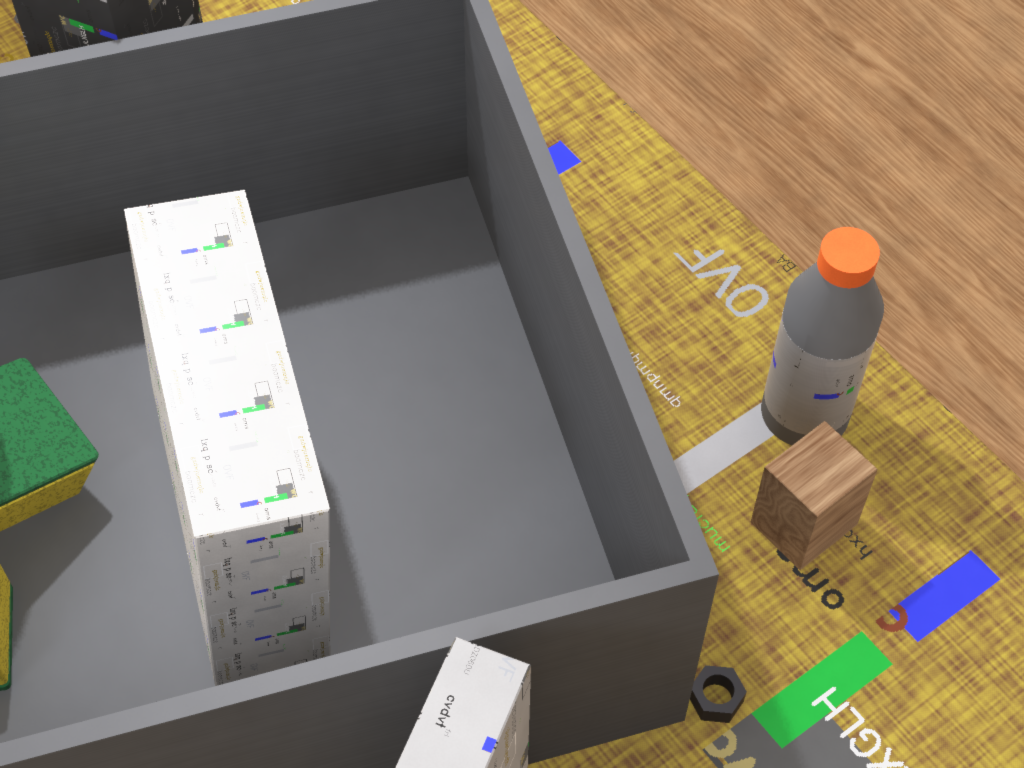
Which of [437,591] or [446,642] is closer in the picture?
[446,642]

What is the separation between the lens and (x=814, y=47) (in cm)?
229.0

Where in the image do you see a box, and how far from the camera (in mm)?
[233, 435], 788 mm

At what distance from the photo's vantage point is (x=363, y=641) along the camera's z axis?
2.976ft

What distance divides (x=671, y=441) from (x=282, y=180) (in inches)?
11.42

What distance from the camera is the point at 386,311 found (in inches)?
40.46

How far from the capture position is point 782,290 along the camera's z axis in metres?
1.041

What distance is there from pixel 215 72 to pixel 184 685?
1.119 ft

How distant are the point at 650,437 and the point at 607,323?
0.068 meters

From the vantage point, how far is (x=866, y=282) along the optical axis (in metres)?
0.867

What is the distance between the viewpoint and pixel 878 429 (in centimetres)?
98.6

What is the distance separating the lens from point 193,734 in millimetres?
723

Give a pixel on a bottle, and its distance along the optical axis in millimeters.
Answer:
(825, 338), 888 millimeters

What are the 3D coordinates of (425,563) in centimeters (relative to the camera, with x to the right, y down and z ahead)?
(-4.8, 10.0, 93.3)

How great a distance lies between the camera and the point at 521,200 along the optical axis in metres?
0.932

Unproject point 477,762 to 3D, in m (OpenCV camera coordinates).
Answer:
(-0.014, 0.153, 0.681)

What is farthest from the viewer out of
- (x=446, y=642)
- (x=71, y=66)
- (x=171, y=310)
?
(x=71, y=66)

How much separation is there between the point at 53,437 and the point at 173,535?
0.086 m

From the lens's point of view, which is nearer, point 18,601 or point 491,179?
point 18,601
